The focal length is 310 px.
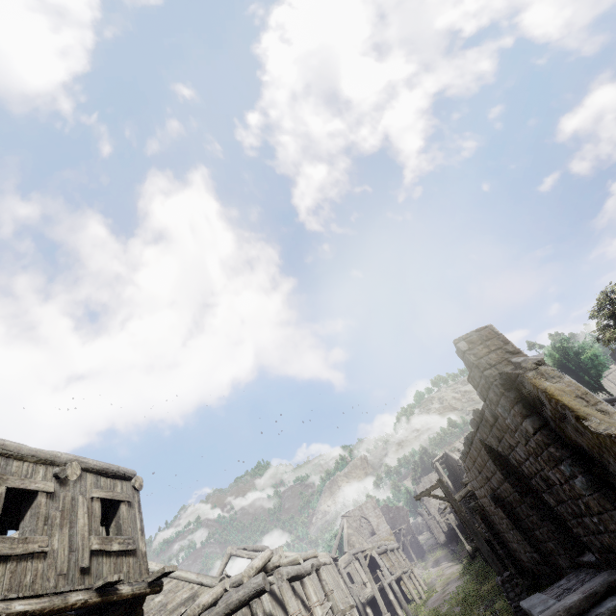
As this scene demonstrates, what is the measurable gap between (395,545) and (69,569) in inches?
1556

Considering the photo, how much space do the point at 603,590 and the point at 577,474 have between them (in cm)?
376

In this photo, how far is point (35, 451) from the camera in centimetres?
720

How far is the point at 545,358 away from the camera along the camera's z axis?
3378 centimetres

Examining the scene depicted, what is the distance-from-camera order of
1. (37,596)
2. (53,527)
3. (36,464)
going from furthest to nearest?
(36,464)
(53,527)
(37,596)

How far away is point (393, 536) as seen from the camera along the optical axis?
45.0 m

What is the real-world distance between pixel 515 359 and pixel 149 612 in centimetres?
1798

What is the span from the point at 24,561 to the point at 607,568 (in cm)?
1417

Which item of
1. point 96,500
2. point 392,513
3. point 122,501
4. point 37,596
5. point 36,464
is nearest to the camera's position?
point 37,596

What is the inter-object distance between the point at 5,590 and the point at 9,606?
11.9 inches

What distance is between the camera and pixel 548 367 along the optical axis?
24.7 ft

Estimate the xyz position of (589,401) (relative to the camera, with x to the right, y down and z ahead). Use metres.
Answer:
(6.09, 2.03, 6.66)

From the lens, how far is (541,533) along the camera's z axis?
11.6 m

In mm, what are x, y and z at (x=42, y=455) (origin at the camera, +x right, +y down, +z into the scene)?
(-6306, 3513, 7324)

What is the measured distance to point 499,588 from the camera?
16.6 m

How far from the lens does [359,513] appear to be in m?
47.8

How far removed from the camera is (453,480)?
4512 centimetres

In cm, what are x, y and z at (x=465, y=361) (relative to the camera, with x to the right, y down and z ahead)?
(479, 163, 938)

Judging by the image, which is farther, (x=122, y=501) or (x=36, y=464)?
(x=122, y=501)

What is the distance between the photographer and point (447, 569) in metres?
39.5

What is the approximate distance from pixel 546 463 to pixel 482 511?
1305cm

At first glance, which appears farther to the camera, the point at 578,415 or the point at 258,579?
the point at 258,579

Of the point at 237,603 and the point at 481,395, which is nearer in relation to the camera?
the point at 481,395
